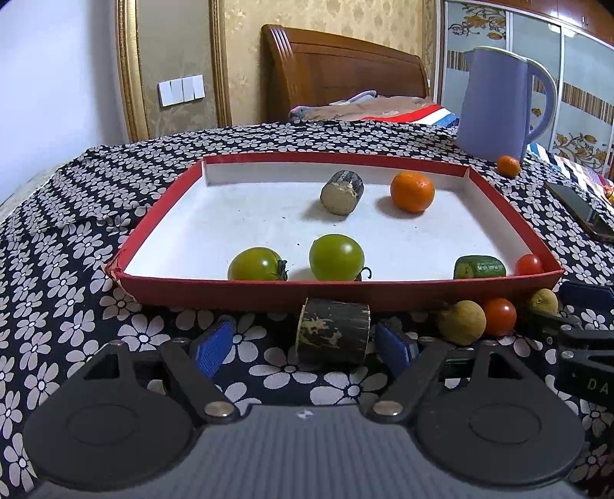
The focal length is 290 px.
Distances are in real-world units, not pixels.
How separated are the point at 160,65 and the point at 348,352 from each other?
103.2 cm

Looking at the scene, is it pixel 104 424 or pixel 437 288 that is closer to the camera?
pixel 104 424

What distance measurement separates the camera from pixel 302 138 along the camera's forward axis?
476 mm

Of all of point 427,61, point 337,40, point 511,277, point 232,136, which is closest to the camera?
point 511,277

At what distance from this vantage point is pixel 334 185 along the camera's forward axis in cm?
24.1

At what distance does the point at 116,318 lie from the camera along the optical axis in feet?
0.539

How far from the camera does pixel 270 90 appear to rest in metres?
1.128

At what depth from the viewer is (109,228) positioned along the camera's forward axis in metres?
0.257

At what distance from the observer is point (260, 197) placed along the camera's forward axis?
289 mm

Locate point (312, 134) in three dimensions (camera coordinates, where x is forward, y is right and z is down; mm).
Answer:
(500, 15, -225)

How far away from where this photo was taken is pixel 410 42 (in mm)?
1888

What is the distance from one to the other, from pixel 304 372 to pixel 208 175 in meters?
0.247

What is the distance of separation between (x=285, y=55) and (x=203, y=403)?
4.309 ft

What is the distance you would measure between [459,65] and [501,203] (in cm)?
361.5

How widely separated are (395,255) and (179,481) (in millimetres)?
208

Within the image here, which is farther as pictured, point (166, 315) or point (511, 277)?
point (166, 315)

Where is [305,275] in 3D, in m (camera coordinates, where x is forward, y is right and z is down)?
(0.199, 0.001, 0.014)

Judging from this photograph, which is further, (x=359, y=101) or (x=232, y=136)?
(x=359, y=101)

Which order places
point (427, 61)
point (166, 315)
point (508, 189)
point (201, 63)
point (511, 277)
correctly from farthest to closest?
point (427, 61), point (201, 63), point (508, 189), point (166, 315), point (511, 277)

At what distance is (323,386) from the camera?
0.130 m

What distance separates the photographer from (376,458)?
4.4 cm

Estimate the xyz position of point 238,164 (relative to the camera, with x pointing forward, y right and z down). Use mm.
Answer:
(301, -73, -100)

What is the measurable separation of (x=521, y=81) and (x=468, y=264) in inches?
18.82
